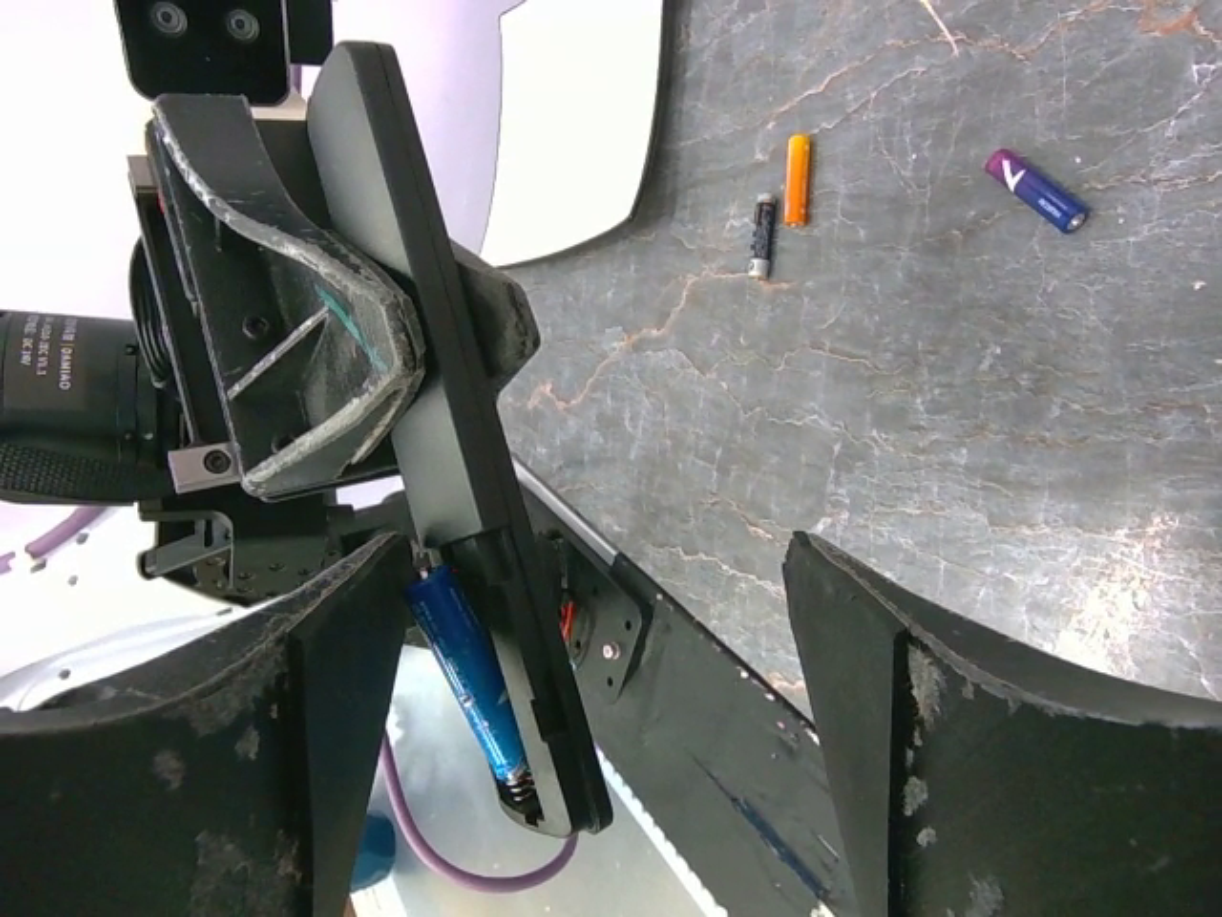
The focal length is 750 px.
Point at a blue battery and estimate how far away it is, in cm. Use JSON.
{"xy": [461, 640], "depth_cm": 14.1}
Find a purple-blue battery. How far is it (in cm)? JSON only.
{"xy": [1028, 186], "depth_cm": 26.7}
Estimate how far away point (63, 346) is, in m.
0.232
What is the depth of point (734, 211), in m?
0.405
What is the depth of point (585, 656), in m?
0.479
